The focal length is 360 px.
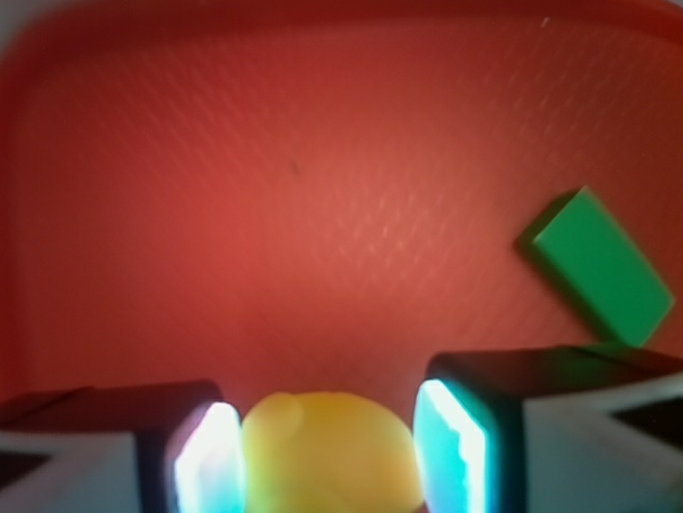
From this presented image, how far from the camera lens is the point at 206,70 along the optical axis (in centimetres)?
14.5

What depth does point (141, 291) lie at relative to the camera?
0.140 m

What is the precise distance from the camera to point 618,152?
0.485 feet

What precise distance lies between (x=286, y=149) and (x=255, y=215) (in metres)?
0.030

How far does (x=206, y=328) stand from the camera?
14.0 centimetres

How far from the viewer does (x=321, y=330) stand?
0.141 meters

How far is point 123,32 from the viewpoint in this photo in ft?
0.462

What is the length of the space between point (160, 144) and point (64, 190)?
0.046 m

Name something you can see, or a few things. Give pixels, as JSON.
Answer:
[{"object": "yellow duck", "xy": [329, 454]}]

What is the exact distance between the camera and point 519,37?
0.150 m

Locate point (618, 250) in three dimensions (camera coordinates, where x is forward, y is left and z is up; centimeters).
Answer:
(13.7, -10.9, 0.2)

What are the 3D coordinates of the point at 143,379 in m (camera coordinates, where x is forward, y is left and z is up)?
(0.138, 0.080, -0.050)

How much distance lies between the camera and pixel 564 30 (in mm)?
151

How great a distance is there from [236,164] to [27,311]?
0.108 m

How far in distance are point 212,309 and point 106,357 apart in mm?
49
